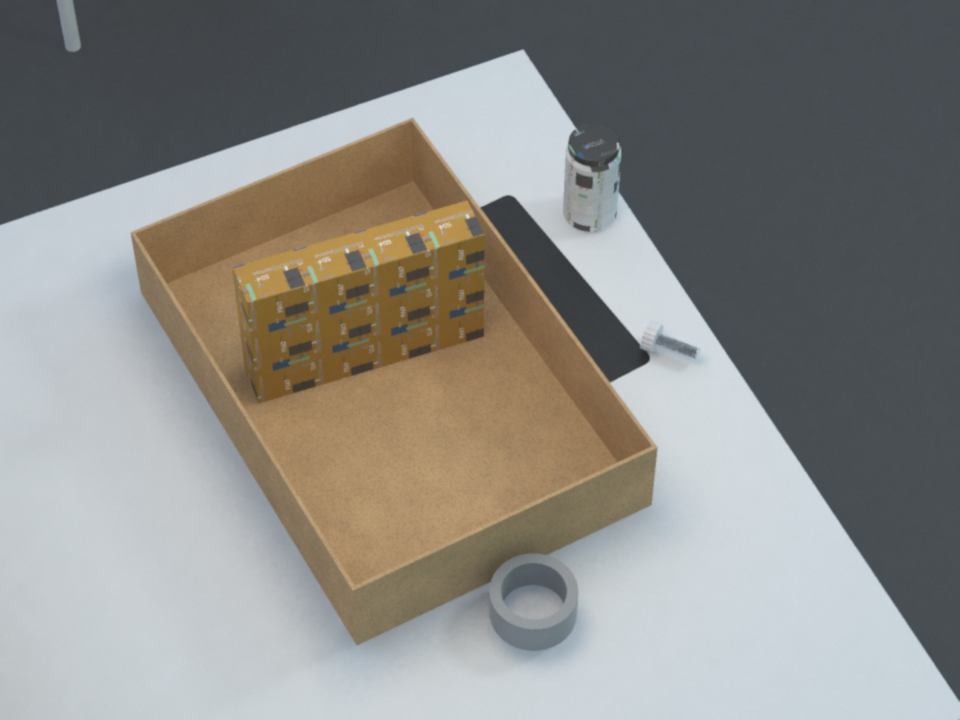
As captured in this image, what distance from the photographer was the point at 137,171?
4.284 m

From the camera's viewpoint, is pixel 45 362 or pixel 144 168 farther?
pixel 144 168

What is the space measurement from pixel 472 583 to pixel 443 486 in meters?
0.150

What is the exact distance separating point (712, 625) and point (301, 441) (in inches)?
21.78

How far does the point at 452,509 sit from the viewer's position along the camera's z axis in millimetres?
2898

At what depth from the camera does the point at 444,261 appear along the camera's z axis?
2910 mm

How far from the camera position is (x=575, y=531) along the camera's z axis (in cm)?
285.7

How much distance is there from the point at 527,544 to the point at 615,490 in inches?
4.79

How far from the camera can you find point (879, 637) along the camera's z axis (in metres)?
2.795

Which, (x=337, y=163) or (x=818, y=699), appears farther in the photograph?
(x=337, y=163)

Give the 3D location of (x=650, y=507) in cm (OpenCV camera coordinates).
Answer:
(20.5, 17.7, 290.4)

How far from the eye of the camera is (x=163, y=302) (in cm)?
299.8

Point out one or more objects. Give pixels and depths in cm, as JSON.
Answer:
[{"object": "jar", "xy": [591, 177], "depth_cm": 307.6}]

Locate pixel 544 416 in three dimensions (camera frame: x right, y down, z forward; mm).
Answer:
(80, 70, 2982)

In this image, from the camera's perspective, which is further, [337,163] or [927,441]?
[927,441]

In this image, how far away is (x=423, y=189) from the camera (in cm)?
319.3

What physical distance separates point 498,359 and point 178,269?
431 mm

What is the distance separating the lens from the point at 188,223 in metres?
3.046
